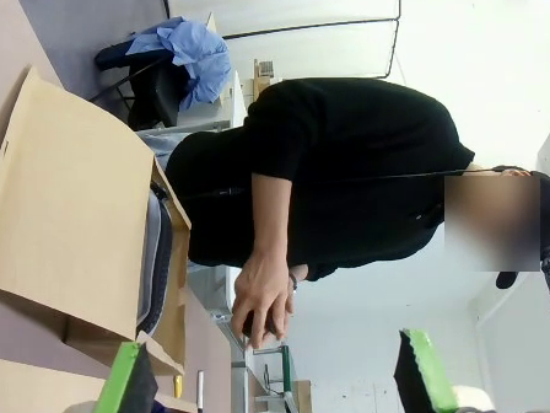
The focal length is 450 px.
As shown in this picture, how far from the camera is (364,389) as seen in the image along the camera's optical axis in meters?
3.449

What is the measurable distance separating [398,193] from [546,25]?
2625mm

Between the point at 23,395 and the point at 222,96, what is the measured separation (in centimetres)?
209.5

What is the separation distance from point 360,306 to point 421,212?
3.380m

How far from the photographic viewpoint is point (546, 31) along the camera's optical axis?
8.258 feet

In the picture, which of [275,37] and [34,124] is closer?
[34,124]

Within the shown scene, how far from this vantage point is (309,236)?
85.9 cm

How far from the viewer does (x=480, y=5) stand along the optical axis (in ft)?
8.187

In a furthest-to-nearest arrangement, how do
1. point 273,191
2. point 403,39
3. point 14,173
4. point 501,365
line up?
point 501,365 → point 403,39 → point 273,191 → point 14,173

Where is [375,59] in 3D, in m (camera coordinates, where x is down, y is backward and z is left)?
(-1.051, -3.015, -0.713)

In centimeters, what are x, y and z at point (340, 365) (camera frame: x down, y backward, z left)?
(135.3, -361.0, -56.5)

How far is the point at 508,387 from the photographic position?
323.1 centimetres

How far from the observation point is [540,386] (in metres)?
2.781

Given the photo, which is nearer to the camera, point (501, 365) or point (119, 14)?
point (119, 14)

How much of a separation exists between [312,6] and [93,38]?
148.8cm

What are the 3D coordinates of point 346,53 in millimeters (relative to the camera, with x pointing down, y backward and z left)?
(-1086, -3011, -509)

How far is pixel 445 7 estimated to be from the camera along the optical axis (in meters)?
2.564

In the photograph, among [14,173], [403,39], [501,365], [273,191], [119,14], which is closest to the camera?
[14,173]

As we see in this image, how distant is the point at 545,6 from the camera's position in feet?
7.818

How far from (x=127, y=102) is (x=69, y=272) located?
2.128 m

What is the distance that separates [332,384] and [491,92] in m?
2.649

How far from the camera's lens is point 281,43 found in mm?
3010
